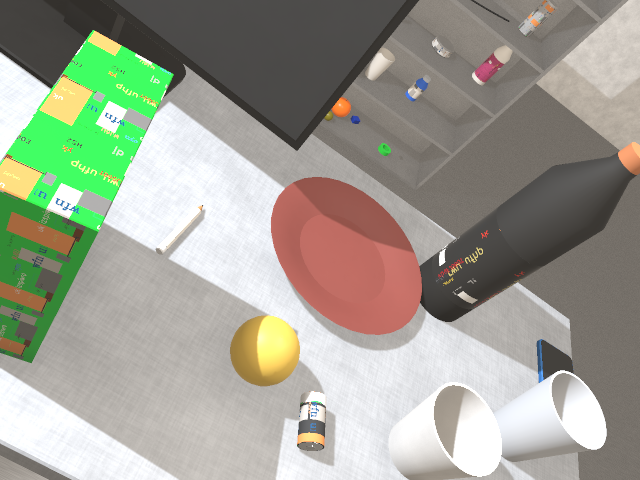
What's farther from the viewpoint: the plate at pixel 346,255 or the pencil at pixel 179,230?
The plate.

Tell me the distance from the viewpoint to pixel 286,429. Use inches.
22.0 in.

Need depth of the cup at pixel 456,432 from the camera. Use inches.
24.5 in.

